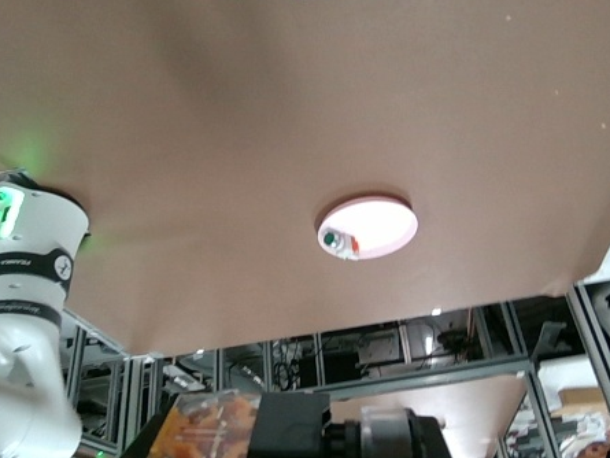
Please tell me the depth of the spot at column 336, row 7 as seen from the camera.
approximately 0.613 m
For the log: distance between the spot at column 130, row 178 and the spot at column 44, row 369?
approximately 0.299 m
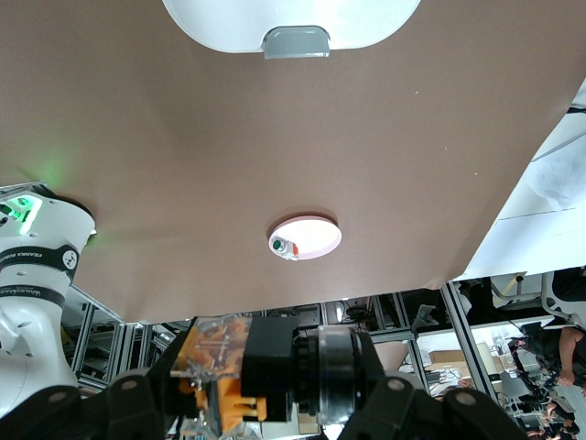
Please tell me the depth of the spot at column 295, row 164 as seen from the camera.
approximately 0.691 m
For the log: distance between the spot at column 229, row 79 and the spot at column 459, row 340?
approximately 1.102 m
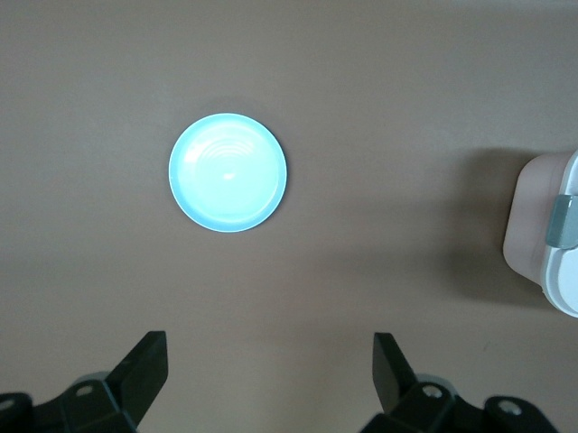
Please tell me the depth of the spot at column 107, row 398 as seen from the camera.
approximately 0.102 m
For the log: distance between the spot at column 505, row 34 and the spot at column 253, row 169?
approximately 0.440 m
